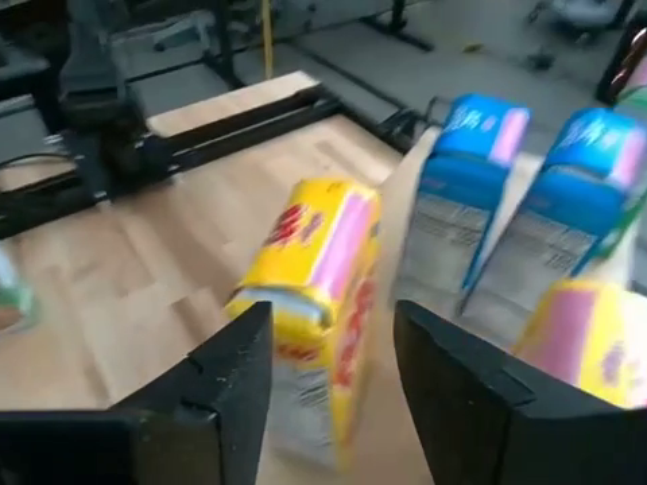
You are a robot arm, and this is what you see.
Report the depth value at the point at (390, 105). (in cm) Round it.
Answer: 254 centimetres
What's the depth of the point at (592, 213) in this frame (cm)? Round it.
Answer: 20 centimetres
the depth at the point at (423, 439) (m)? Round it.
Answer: 0.09 metres
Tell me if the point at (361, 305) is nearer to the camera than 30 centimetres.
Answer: Yep
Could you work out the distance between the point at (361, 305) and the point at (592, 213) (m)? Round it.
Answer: 0.11 metres
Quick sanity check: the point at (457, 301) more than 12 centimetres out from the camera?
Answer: Yep
